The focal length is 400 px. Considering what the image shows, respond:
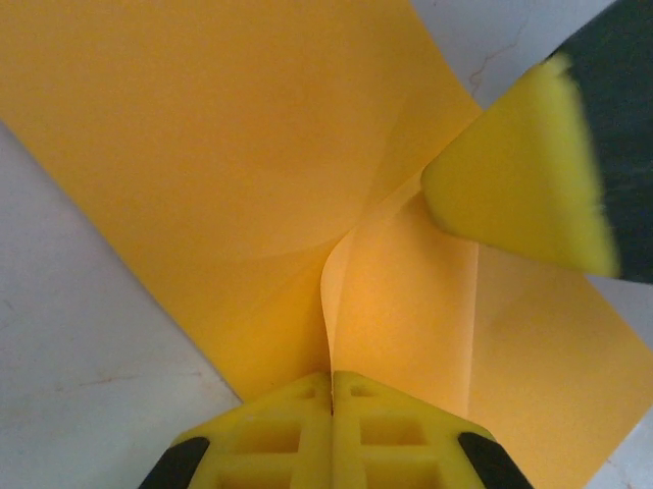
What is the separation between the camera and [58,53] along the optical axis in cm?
7.8

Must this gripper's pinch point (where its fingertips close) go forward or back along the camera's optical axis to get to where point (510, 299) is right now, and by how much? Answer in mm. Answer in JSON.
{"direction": "forward", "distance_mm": 22}

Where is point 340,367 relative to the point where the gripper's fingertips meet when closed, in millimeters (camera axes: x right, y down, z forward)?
(2, -5, 2)

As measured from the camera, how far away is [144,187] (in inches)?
3.27

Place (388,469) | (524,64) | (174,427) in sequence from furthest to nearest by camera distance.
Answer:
(524,64) > (174,427) > (388,469)

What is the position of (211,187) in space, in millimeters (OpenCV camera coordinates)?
(-25, -12, 88)

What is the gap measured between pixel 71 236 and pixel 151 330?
0.02 meters

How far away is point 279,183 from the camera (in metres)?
0.09

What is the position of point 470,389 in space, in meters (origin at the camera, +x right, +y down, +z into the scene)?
(0.039, 0.040, 0.109)

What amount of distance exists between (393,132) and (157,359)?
7.8 centimetres

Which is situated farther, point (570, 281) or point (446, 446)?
point (570, 281)

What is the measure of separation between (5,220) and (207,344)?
4.5 centimetres

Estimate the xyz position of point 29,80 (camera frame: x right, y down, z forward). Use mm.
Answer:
(-57, -31, 76)

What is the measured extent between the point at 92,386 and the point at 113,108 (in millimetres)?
56

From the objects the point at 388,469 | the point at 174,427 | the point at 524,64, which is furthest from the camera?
the point at 524,64

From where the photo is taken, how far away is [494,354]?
113mm

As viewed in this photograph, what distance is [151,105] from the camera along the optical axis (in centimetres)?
8.4

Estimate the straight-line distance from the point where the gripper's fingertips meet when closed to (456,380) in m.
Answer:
0.04

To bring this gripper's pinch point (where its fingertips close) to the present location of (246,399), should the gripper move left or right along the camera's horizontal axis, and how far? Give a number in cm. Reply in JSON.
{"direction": "left", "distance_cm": 1.9}

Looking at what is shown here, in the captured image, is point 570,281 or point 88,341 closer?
point 88,341

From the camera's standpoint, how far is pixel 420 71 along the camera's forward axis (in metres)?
0.11

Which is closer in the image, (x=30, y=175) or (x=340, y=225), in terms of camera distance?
(x=30, y=175)

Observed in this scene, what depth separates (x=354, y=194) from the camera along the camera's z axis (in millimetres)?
101

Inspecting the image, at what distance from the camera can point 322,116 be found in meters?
0.10

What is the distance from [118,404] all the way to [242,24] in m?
0.09

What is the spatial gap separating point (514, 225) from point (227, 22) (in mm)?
76

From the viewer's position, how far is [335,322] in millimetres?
96
